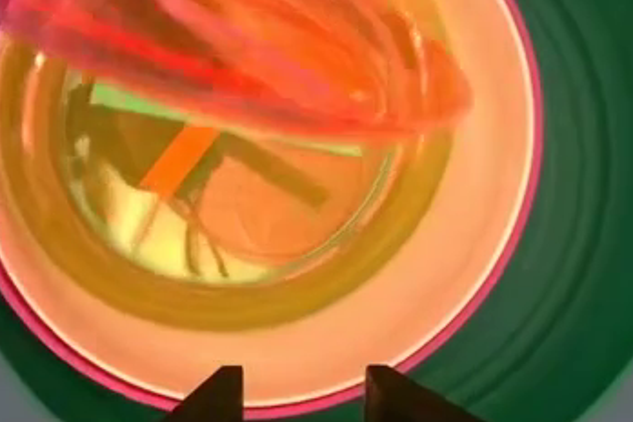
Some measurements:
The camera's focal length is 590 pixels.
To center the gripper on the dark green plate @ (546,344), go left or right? For the dark green plate @ (546,344), it's right.
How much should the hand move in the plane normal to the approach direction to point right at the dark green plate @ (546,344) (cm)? It's 9.1 cm to the right and 3.1 cm down in the gripper's frame.
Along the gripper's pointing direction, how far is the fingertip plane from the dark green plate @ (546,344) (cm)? Something like 8.3 cm.
